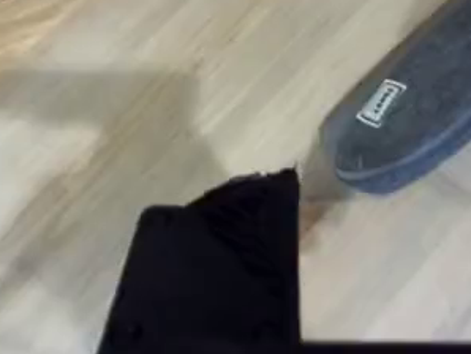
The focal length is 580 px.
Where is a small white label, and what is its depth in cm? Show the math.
Position in the image: (391, 89)
Edges: (367, 123), (394, 81)
Apparent size = sqrt((394 - 367)**2 + (123 - 81)**2) = 50 px
Actual size ~ 3.6 cm
Distance = focal length * actual size / apparent size = 580 * 3.6 / 50 = 41.8 cm
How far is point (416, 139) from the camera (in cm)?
38.2
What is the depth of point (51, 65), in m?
0.38
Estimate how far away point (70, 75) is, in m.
0.39
